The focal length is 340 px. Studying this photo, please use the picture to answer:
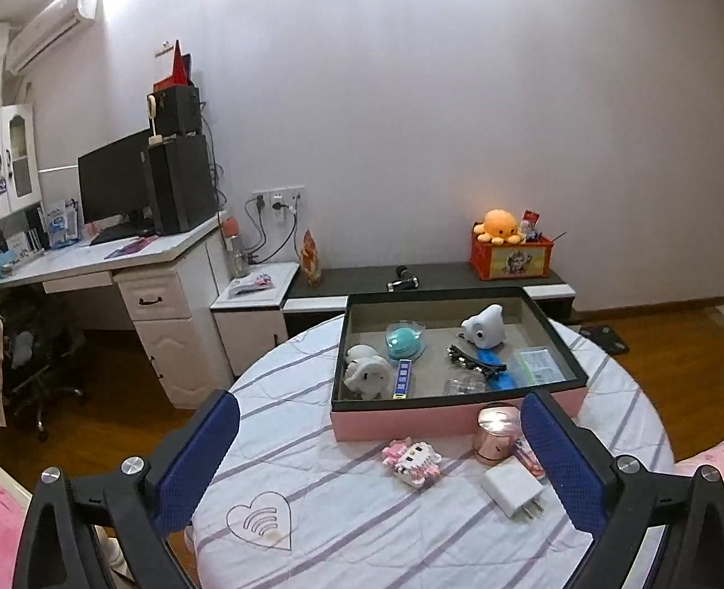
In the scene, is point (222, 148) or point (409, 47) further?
point (222, 148)

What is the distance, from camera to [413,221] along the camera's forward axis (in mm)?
1494

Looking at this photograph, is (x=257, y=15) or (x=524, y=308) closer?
(x=524, y=308)

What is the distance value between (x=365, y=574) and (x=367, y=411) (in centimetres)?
16.2

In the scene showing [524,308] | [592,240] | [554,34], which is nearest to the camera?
[524,308]

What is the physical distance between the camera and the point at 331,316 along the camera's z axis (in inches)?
50.36

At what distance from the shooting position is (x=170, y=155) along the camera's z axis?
105.9 cm

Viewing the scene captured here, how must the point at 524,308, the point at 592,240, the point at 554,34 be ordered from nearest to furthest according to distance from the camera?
the point at 524,308 < the point at 554,34 < the point at 592,240

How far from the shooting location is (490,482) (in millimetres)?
263

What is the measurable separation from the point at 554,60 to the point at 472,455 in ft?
5.427

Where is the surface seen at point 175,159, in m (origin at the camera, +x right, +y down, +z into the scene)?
(-0.705, -0.504, 1.075)

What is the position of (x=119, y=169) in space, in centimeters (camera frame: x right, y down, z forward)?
(-113.5, -57.6, 121.7)

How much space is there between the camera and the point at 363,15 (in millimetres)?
1081

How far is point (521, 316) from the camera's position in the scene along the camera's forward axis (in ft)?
1.671

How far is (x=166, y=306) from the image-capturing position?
1.093 meters

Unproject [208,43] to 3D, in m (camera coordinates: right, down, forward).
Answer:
(-0.713, -1.128, 1.123)

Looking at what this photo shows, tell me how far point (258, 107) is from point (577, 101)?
1.466 meters

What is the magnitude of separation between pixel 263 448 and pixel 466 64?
1.515 m

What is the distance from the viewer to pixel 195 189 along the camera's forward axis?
1.231 metres

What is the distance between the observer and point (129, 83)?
1.178 metres

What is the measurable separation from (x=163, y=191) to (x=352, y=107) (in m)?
0.834

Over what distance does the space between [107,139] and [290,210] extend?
1150 millimetres
